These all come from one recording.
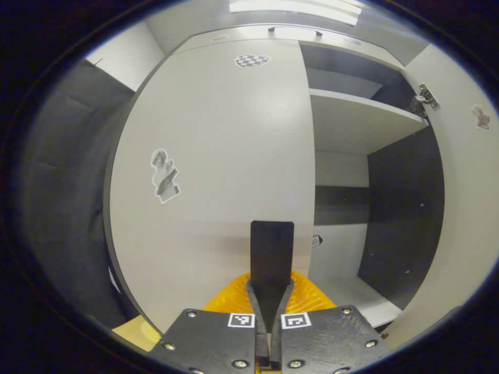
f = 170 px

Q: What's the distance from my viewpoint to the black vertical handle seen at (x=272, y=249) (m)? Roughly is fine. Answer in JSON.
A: {"answer_m": 0.11}
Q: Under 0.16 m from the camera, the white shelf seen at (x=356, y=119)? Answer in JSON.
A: {"answer": false}
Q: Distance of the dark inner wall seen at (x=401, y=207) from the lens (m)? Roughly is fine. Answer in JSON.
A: {"answer_m": 0.26}
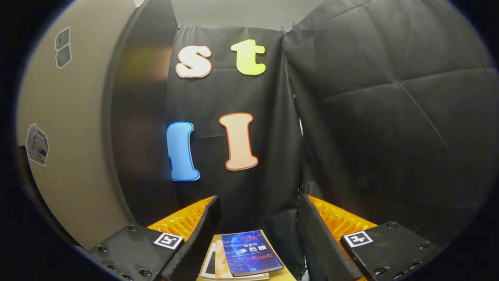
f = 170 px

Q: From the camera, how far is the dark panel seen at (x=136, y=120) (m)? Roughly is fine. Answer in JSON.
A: {"answer_m": 0.30}
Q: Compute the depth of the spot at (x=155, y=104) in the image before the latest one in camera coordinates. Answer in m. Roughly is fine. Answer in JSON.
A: {"answer_m": 0.18}
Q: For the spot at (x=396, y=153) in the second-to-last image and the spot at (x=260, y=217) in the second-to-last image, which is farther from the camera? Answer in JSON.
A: {"answer": "spot at (x=396, y=153) in the second-to-last image"}
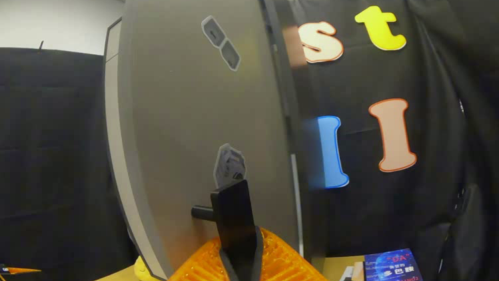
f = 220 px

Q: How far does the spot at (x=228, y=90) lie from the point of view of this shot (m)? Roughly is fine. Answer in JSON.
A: {"answer_m": 0.18}
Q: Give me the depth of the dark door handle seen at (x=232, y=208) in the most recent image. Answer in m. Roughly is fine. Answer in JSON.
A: {"answer_m": 0.12}
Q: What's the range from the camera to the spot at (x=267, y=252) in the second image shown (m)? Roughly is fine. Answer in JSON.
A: {"answer_m": 0.45}
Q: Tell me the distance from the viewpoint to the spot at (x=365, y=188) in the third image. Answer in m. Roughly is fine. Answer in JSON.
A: {"answer_m": 0.73}
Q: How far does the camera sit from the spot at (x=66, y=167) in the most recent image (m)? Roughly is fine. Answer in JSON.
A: {"answer_m": 0.98}
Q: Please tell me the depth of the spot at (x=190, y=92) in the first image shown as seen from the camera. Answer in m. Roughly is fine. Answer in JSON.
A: {"answer_m": 0.17}
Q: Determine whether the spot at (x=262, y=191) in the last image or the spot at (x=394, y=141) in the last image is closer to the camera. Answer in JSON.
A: {"answer": "spot at (x=262, y=191) in the last image"}
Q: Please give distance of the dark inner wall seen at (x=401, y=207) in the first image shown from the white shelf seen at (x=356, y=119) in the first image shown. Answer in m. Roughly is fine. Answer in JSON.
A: {"answer_m": 0.25}
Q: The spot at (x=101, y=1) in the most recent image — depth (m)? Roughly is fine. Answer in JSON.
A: {"answer_m": 1.50}
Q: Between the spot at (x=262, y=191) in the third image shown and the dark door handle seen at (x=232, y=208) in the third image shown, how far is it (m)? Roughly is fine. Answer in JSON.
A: {"answer_m": 0.09}
